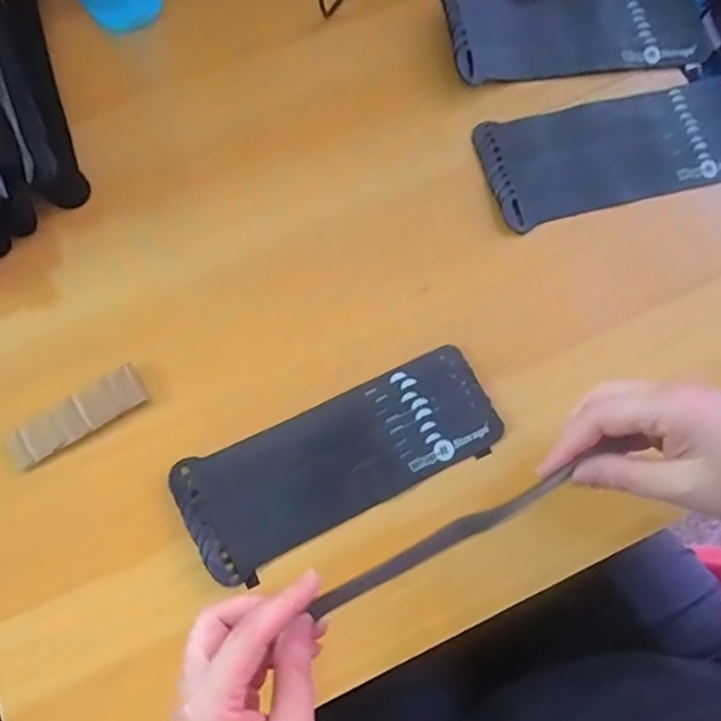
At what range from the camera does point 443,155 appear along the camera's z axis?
18.46 inches

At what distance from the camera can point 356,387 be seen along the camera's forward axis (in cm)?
40.6

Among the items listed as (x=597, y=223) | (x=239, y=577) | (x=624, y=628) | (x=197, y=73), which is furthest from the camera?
(x=197, y=73)

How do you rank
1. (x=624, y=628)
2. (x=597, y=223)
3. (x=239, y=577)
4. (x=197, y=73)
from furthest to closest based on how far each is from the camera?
(x=197, y=73) > (x=597, y=223) > (x=624, y=628) > (x=239, y=577)

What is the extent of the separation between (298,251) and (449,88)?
0.170m

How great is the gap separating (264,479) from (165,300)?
0.147m

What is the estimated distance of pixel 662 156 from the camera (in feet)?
1.535

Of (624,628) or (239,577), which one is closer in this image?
(239,577)

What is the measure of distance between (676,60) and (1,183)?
50.2cm

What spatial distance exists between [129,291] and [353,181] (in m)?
0.174

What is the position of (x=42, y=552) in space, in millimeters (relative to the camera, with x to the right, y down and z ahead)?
(-190, 116, 375)

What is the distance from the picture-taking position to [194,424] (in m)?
0.403

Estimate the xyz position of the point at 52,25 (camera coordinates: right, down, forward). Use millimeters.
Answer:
(-241, -260, 524)

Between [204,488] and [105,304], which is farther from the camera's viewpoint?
[105,304]

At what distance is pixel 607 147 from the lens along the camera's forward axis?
0.460 meters

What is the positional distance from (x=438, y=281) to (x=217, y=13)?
0.294 meters

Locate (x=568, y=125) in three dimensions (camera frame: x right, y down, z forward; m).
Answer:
(0.149, -0.166, 0.464)

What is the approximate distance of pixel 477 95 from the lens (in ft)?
1.609

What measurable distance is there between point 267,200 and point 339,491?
0.214 meters

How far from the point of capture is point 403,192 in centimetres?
45.7

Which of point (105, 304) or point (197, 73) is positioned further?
point (197, 73)

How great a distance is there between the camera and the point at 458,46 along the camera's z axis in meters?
0.494

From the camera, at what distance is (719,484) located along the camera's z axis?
0.957 feet
